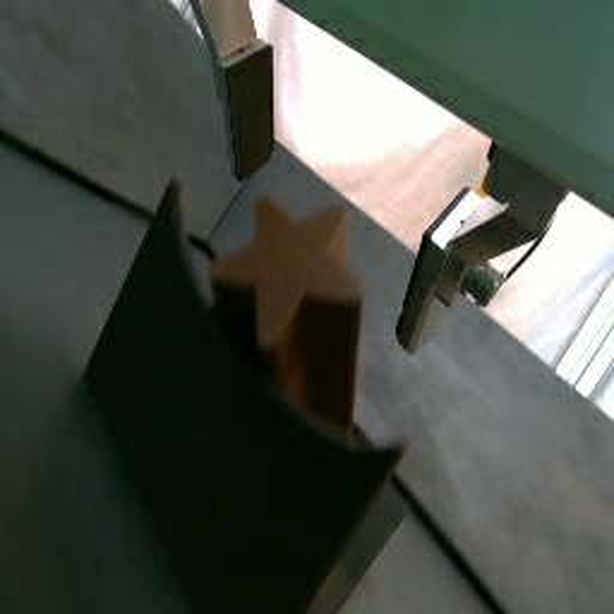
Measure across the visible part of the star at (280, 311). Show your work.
Real size ≈ 4.7 cm
Opposite edges: (221, 307), (357, 318)
Size in the image = √((357 - 221)² + (318 - 307)²) = 136 px
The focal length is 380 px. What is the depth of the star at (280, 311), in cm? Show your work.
Depth = focal length · real size / size in the image = 380 · 4.7 / 136 = 13.1 cm
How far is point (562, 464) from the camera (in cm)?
32.4
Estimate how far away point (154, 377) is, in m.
0.142
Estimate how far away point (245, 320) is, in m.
0.131
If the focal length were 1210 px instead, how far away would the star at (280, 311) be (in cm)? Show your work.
Depth = focal length · real size / size in the image = 1210 · 4.7 / 136 = 41.8 cm
